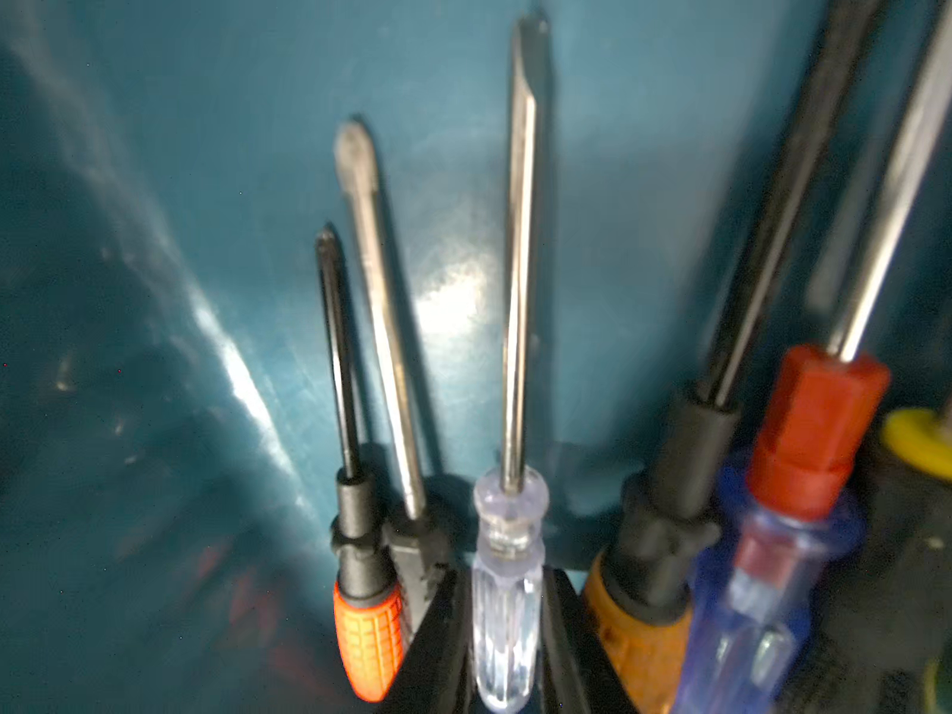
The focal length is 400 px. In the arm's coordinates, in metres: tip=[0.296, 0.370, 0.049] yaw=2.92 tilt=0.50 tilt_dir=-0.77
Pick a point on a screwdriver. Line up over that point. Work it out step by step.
Screwdriver: pixel (506, 606)
Going straight down, the gripper lands at: (511, 590)
Offset right in the image ≈ 0.001 m
Offset up in the image ≈ -0.001 m
Image right, in the arm's axes = (cos(yaw), sin(yaw)) = (cos(2.92), sin(2.92)) = (-0.976, 0.220)
Image up, in the arm's axes = (-sin(yaw), cos(yaw)) = (-0.220, -0.976)
Move = offset right × image right + offset up × image up = 0.001 × (-0.976, 0.220) + (-0.001) × (-0.220, -0.976) = (-0.001, 0.001) m
Goal = tip + move = (0.296, 0.370) + (-0.001, 0.001) = (0.295, 0.371) m
Length of the move = √((-0.001)² + 0.001²) = 0.001 m
Lined up already (within 0.02 m)? 0.001 < 0.02, so yes
